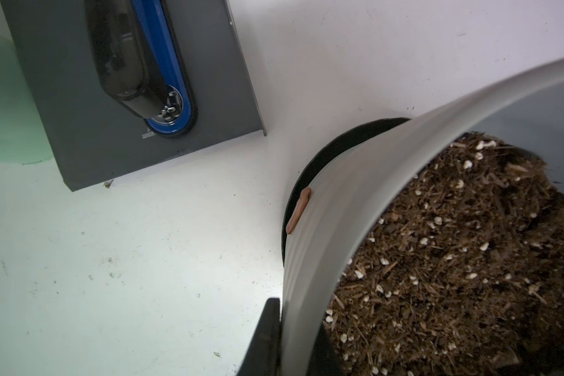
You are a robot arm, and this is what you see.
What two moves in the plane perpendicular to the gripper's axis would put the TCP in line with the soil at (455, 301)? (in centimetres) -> Move the gripper 12.7 centimetres to the right and 6.3 centimetres down.
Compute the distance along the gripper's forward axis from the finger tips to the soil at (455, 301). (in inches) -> Roughly 1.9 inches ahead of the tips.
